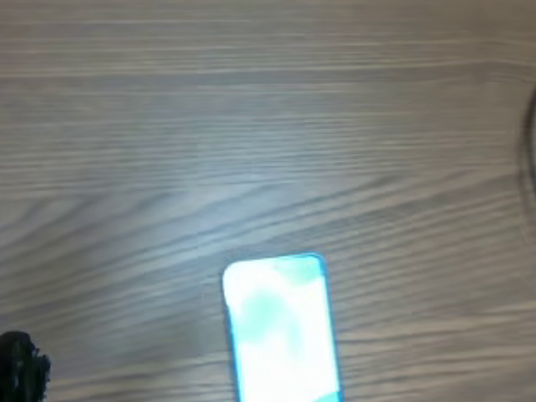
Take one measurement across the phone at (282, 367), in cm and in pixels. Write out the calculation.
Physical size ≈ 7.6 cm
Endpoints: (234, 373), (337, 361)
Size in the image = √((337 - 234)² + (373 - 361)²) = 104 px
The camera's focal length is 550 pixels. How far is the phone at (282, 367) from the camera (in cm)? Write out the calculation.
Depth = focal length · physical size / size in the image = 550 · 7.6 / 104 = 40.2 cm
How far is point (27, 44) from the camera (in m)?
0.40
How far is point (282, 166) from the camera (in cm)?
43.1
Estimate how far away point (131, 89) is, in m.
0.41
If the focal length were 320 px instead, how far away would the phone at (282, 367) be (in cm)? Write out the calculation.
Depth = focal length · physical size / size in the image = 320 · 7.6 / 104 = 23.4 cm
